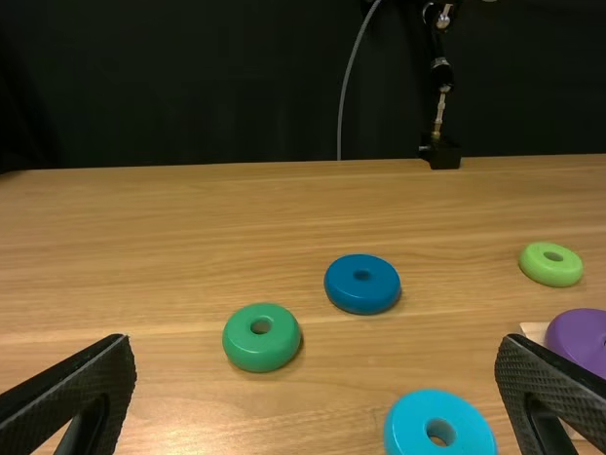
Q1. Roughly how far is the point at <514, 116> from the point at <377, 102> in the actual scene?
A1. 0.276 meters.

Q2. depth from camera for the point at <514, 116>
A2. 0.707 meters.

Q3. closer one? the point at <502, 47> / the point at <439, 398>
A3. The point at <439, 398>.

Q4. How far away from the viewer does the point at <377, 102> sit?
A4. 0.657 meters.

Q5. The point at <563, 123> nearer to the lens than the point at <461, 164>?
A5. No.

